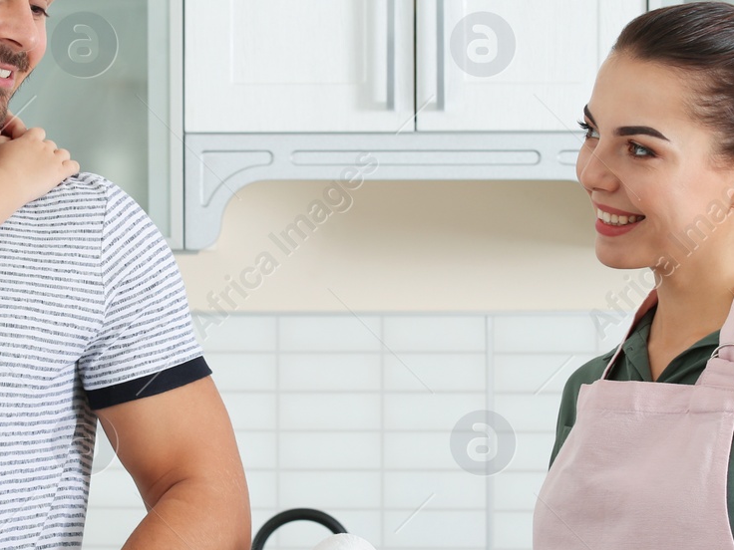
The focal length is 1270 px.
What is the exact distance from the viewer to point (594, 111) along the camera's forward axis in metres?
1.23

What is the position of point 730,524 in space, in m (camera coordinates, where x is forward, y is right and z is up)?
(1.10, 0.31, -0.21)

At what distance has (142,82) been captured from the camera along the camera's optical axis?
2.03 metres

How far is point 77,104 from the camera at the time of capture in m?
2.04

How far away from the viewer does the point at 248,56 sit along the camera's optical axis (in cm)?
200

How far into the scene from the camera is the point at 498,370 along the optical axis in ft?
7.75

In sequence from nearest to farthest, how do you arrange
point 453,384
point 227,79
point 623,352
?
point 623,352, point 227,79, point 453,384

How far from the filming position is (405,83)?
6.59 feet

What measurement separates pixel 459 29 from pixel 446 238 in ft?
1.65

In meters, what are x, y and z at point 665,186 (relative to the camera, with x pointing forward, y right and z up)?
(1.17, 0.27, 0.08)

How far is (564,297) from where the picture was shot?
2408 mm

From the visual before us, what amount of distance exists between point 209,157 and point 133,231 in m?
0.84

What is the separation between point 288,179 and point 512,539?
0.79 metres

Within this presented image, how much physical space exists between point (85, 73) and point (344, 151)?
0.45 meters

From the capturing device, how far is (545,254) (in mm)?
2412

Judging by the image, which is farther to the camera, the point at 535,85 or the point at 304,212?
the point at 304,212

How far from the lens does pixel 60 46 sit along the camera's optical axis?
2.03 metres

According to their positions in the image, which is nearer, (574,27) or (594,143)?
(594,143)

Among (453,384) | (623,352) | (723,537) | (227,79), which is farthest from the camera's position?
(453,384)

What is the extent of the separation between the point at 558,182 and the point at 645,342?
118cm

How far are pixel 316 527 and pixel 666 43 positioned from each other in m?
1.37

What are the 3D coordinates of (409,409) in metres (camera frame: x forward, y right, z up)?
(2.35, 0.08, -0.25)

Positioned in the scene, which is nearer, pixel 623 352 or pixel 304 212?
pixel 623 352
